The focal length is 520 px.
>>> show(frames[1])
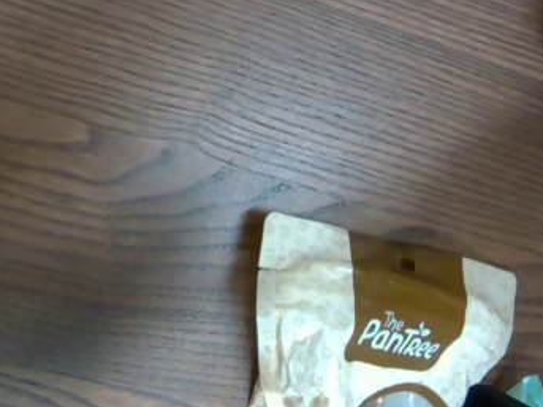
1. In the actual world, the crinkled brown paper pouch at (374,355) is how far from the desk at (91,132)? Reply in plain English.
That's roughly 170 millimeters.
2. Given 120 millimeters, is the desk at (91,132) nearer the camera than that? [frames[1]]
no
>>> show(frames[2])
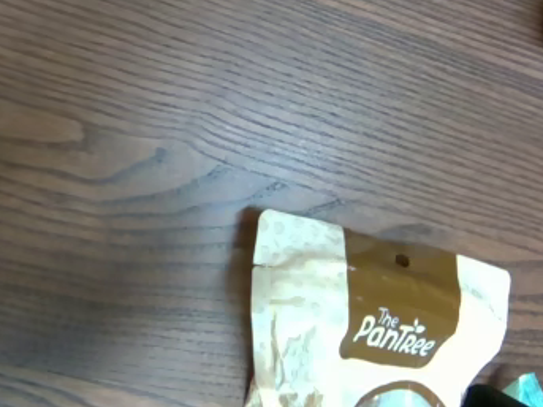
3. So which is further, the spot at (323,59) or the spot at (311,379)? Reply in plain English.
The spot at (323,59), it's more distant.
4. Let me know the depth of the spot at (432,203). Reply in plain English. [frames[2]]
I'd estimate 287 millimeters.
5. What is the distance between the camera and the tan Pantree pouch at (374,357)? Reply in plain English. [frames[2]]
246 millimeters, roughly.
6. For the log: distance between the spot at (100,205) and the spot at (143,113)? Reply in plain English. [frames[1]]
The distance is about 49 millimeters.
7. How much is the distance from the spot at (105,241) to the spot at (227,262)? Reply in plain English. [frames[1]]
About 62 millimeters apart.
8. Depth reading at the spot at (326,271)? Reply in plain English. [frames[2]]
239 millimeters or so.
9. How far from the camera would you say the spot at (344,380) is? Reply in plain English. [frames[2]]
The depth is 236 millimeters.
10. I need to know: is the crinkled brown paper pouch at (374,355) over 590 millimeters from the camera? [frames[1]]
no
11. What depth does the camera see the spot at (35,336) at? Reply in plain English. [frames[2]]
Approximately 234 millimeters.
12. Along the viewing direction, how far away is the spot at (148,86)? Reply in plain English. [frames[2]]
Around 243 millimeters.
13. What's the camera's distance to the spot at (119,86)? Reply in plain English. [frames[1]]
It's roughly 240 millimeters from the lens.
